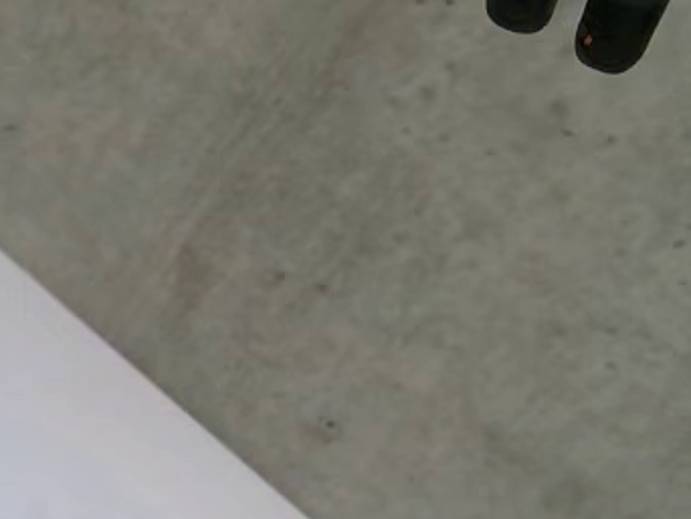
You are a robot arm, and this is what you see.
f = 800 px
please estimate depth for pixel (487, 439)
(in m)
0.669 m

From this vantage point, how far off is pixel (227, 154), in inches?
28.0 in

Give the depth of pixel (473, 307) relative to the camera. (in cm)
66.9 cm

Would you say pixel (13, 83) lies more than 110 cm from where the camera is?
no

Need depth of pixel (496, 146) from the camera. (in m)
0.662 m

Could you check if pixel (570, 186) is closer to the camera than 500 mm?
no

